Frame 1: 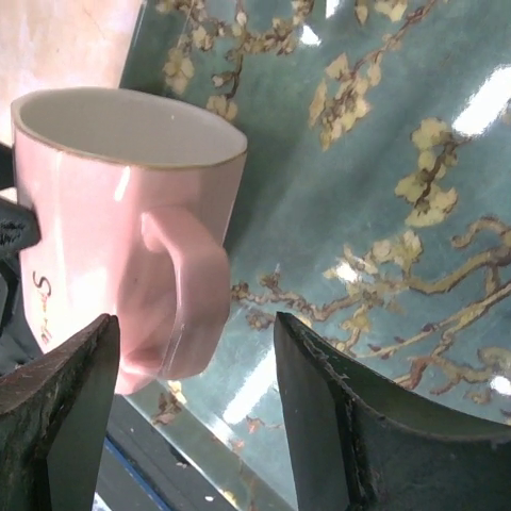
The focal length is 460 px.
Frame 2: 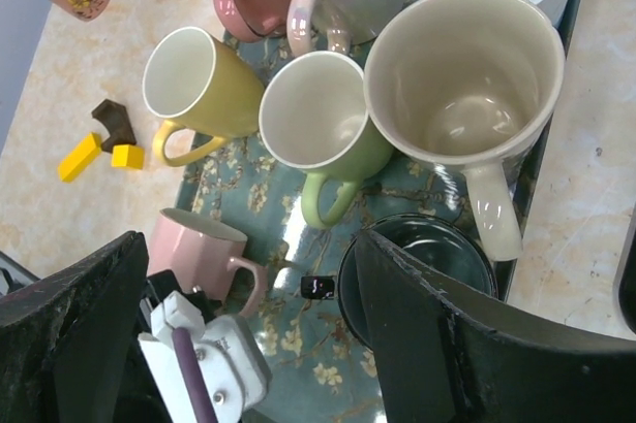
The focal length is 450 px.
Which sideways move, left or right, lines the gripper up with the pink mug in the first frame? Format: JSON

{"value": "left"}

